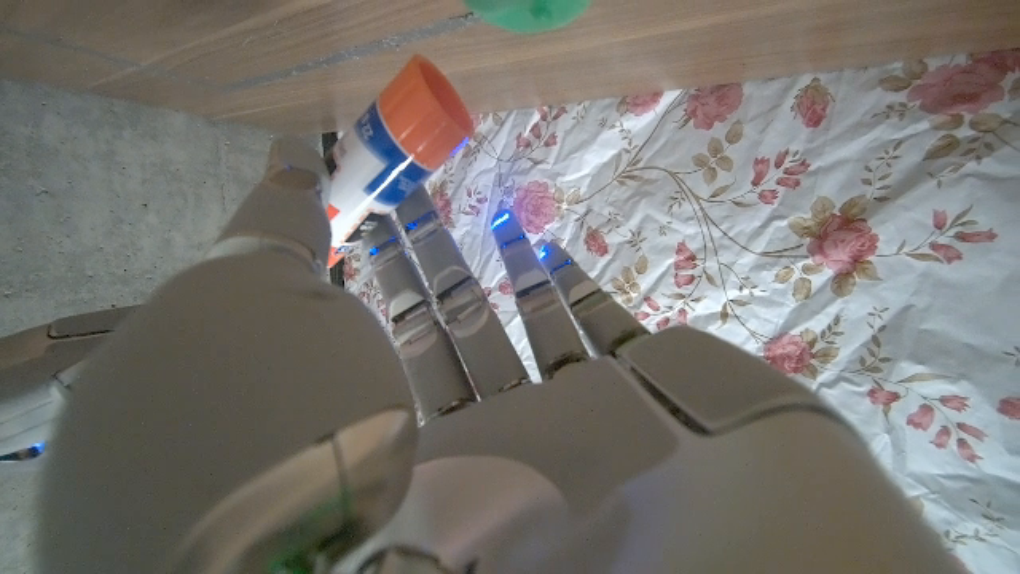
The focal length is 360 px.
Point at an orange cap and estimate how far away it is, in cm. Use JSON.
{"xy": [423, 110], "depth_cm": 10.3}
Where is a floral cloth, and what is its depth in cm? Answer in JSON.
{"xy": [784, 209], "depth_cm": 40.9}
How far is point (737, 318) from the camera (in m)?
0.45
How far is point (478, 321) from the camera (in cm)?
11.7
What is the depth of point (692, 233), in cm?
46.0
